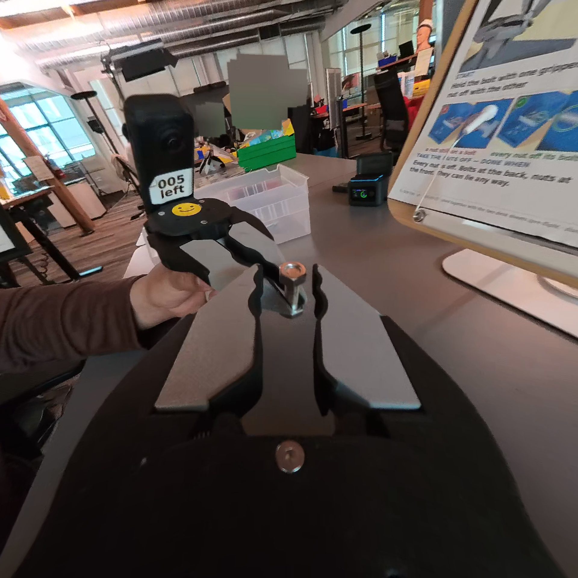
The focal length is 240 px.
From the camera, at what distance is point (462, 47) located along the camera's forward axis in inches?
8.70

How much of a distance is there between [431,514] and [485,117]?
268 mm

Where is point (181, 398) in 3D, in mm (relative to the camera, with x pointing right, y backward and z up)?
(-29, -64, -29)

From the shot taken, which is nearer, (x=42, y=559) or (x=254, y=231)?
(x=42, y=559)

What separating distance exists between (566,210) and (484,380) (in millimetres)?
128

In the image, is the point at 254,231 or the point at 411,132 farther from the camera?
the point at 411,132

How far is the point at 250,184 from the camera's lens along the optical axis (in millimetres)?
575

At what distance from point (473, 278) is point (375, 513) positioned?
12.04 inches

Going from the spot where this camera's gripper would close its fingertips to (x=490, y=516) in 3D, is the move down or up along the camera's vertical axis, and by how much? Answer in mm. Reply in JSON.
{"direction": "down", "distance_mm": 56}

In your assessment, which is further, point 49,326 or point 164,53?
point 164,53

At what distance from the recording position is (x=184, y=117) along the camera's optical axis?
17.6 centimetres

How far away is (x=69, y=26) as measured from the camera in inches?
155.21

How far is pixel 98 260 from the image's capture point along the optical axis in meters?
3.025

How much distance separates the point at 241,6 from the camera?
15.382ft

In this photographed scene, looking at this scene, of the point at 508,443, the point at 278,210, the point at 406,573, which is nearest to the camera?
the point at 406,573

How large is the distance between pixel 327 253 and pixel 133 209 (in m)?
5.740

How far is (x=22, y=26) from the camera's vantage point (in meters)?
3.776

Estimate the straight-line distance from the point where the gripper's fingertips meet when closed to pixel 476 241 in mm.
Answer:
153

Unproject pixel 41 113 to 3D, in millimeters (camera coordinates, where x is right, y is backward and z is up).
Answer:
(-5099, -4988, 3607)

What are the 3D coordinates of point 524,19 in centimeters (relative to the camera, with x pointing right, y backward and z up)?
(17.7, -18.3, 20.3)

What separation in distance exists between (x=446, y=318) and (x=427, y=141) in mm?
178

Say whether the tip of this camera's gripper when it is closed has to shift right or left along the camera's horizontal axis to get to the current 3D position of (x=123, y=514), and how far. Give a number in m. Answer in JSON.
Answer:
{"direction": "left", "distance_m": 0.028}

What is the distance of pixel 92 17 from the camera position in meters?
3.977

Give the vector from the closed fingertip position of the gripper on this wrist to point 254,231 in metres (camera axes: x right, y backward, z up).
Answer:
(-0.030, -0.059, 0.037)

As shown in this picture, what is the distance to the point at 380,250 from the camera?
1.208ft

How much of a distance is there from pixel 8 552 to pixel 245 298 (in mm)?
260

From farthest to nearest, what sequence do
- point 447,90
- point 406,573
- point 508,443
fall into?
point 447,90, point 508,443, point 406,573
